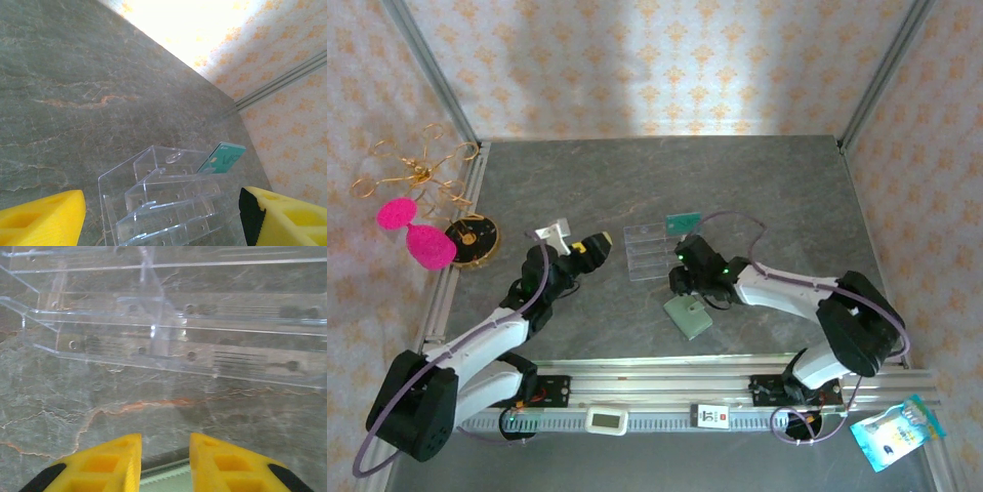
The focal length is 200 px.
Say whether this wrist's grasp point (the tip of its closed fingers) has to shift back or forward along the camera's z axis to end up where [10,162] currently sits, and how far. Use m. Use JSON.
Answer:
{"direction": "forward", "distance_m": 0.092}

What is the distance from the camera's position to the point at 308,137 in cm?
69.5

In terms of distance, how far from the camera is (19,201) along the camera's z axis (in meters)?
0.177

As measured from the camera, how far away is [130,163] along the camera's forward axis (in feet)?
0.944

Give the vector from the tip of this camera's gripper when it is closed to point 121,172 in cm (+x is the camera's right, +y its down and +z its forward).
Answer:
(-5.4, 3.1, 17.5)

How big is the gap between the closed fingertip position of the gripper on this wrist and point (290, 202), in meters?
0.051

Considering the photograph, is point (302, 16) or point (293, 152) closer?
point (302, 16)

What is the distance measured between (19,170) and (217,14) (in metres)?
0.562

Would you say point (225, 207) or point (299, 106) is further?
point (299, 106)

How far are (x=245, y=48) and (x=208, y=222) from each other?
21.62 inches

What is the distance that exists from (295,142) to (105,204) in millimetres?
735

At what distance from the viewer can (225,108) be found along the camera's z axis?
0.737m

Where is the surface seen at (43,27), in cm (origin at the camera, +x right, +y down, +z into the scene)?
(-17.2, -14.1, 29.2)

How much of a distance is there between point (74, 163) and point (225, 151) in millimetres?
187

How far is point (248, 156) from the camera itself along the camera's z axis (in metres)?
0.663

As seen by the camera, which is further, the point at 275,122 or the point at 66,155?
the point at 275,122

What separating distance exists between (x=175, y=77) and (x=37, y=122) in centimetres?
39.3

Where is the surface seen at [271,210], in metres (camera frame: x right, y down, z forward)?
(0.037, 0.029, 0.067)

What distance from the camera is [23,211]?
7.2cm

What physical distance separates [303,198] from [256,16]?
59.2 cm

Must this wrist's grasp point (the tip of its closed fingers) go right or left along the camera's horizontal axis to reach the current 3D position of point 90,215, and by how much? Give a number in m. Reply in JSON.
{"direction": "left", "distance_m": 0.077}

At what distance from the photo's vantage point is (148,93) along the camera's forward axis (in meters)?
0.411

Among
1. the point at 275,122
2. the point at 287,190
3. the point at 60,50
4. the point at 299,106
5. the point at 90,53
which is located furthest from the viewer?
the point at 275,122

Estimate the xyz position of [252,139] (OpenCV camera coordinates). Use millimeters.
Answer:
(380, 67, 835)

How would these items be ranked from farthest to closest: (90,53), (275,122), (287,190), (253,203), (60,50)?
(275,122)
(287,190)
(90,53)
(60,50)
(253,203)

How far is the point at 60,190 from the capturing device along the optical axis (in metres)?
0.205

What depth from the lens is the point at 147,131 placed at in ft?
1.153
